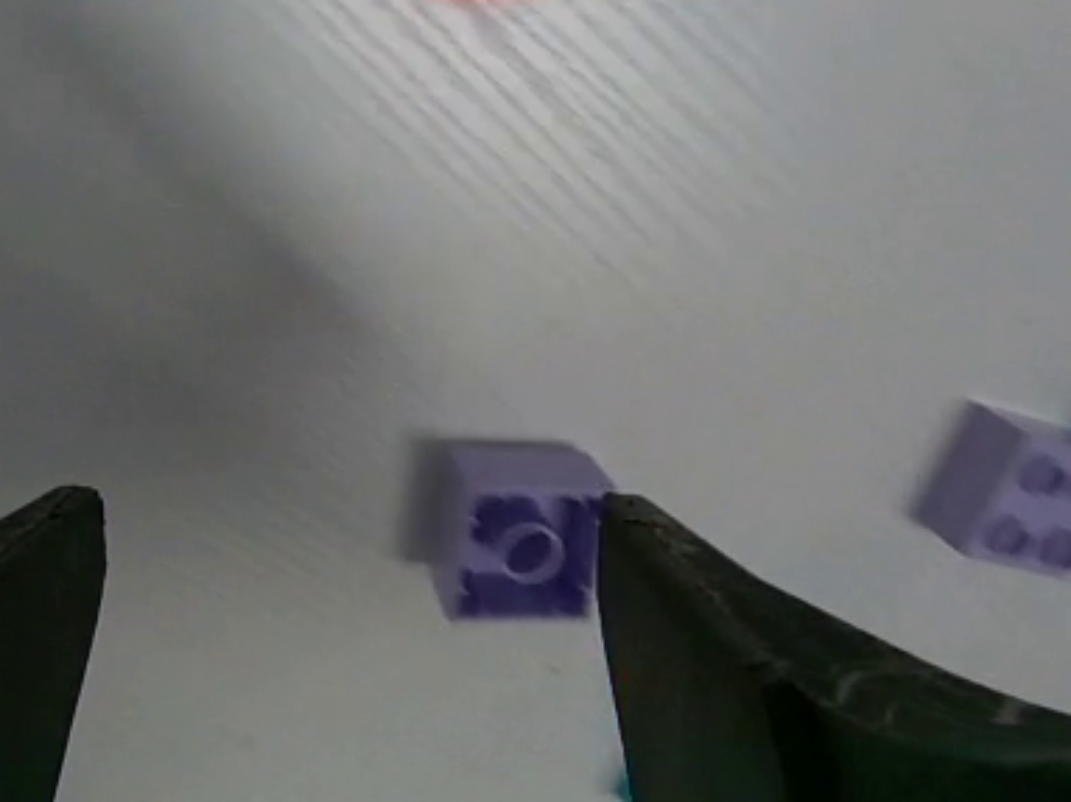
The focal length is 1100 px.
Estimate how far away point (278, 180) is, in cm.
21.0
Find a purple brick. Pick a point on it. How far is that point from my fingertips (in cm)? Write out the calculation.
Where the fingertips would meet: at (344, 517), depth: about 14.9 cm
Purple brick: at (1016, 496), depth: about 24.4 cm
Forward = object depth - fingertip depth = 24.4 - 14.9 = 9.5 cm
Right of the fingertips: about 14.7 cm
Down from the fingertips: about 0.6 cm
Total distance = sqrt(forward^2 + right^2 + down^2) = sqrt(9.5^2 + 14.7^2 + 0.6^2) = 17.5 cm
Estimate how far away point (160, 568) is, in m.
0.237
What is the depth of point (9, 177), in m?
0.201
